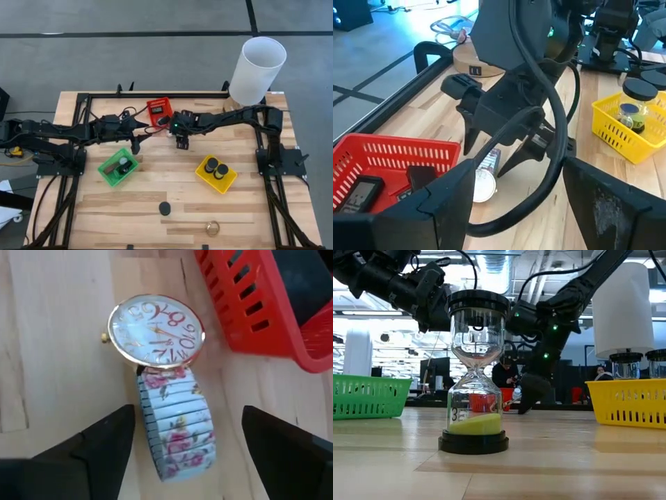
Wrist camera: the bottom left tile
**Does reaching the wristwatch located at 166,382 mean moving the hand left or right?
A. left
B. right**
A.

